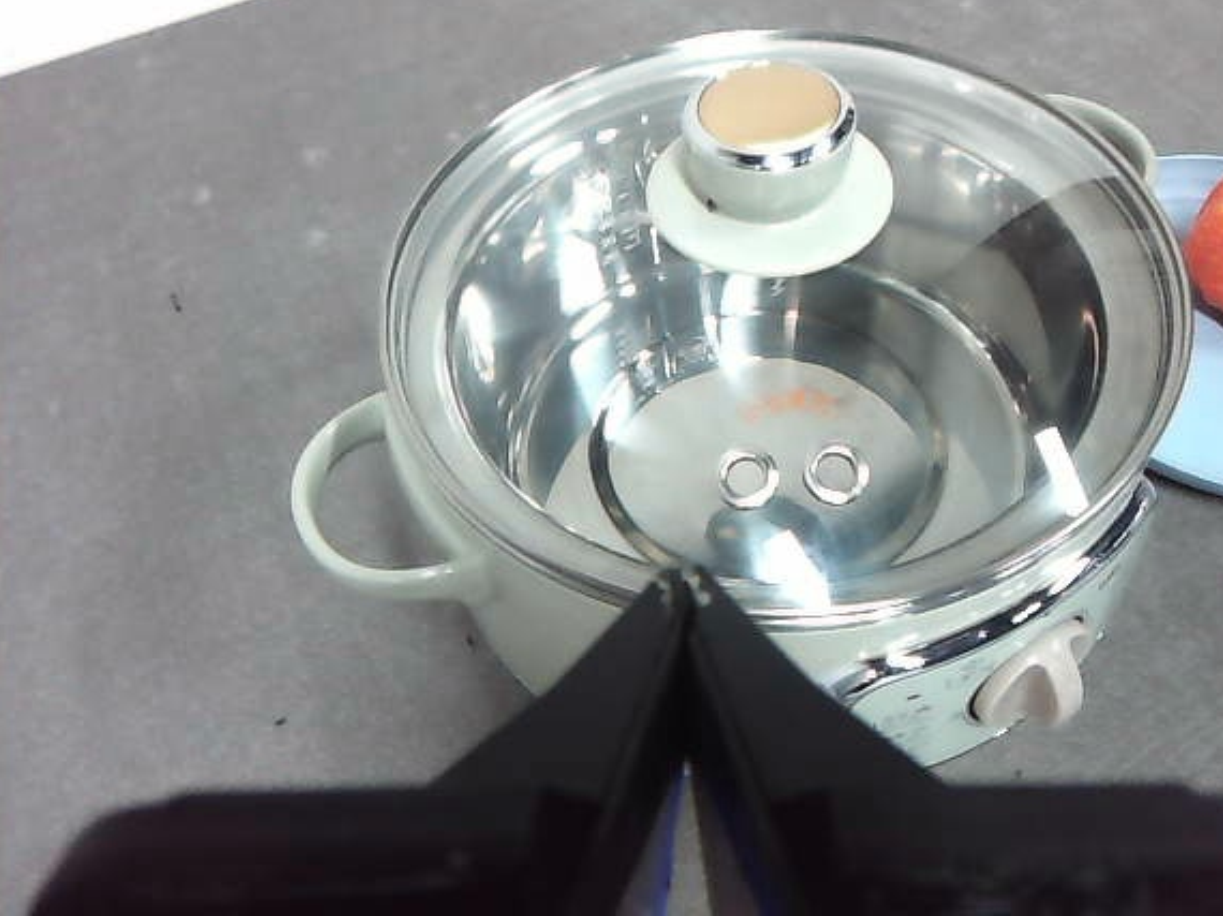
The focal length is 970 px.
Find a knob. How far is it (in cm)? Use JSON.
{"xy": [1037, 685], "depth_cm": 26.5}
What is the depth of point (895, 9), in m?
0.630
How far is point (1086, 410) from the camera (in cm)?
27.8
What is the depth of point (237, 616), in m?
0.398
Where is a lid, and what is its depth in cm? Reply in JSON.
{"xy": [878, 427], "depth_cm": 39.1}
